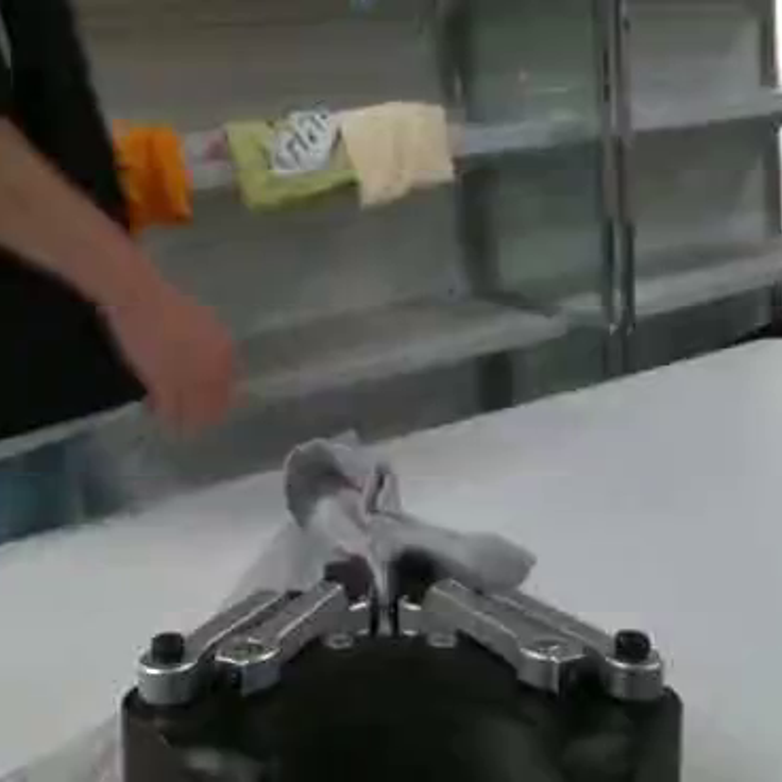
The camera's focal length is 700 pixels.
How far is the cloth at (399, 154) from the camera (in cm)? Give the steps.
Physical span ≈ 15.4 cm
Edges: (389, 102), (407, 194)
Span in the image = √((407 - 389)² + (194 - 102)²) = 94 px
Depth = focal length × physical span / span in the image = 700 × 15.4 / 94 = 114.7 cm
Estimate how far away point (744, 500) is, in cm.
48.9
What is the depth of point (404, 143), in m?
1.188
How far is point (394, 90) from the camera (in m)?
1.562
